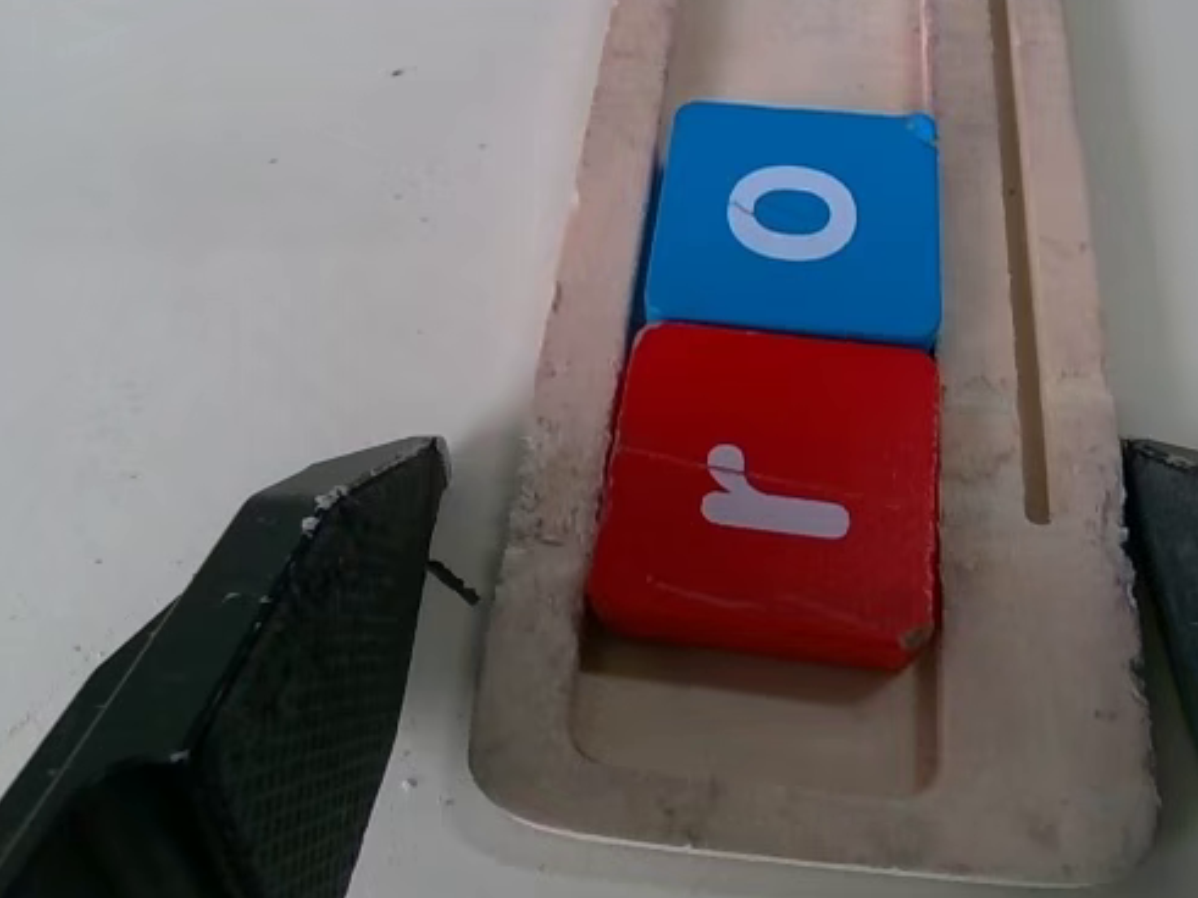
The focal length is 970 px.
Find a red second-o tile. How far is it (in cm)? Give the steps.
Pixel: (769, 525)
Opposite edges: (609, 475), (936, 513)
Apparent size = √((936 - 609)² + (513 - 475)²) = 329 px
Real size ≈ 3.0 cm
Distance from the camera = focal length × real size / apparent size = 970 × 3.0 / 329 = 8.8 cm
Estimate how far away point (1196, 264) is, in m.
0.117
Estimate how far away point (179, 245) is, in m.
0.121
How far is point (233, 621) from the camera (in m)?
0.063
